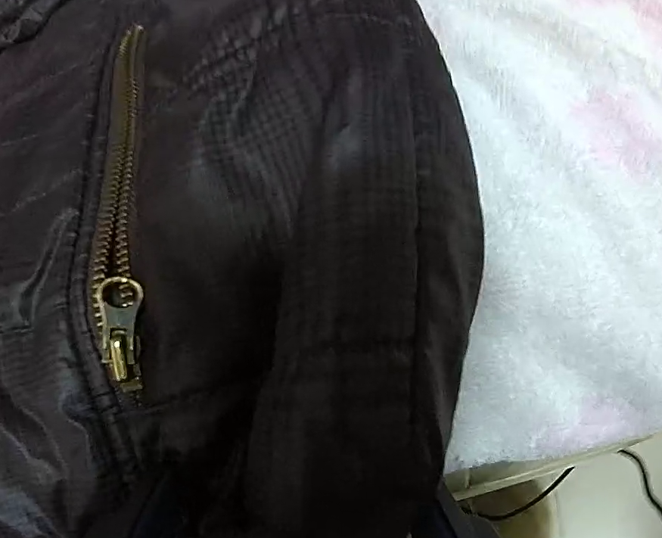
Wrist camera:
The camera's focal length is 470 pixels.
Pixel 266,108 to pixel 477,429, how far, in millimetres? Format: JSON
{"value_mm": 91}
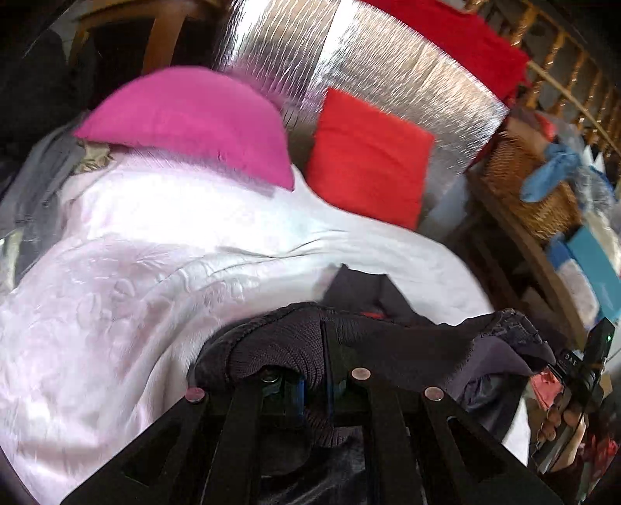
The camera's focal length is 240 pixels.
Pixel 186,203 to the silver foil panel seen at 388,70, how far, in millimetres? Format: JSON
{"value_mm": 731}
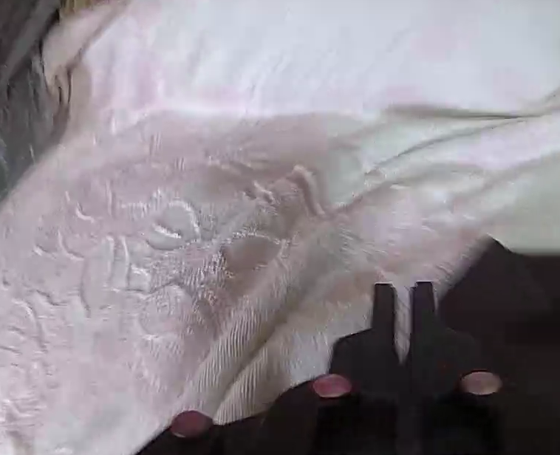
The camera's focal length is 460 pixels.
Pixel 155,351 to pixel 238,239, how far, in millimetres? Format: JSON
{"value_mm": 84}
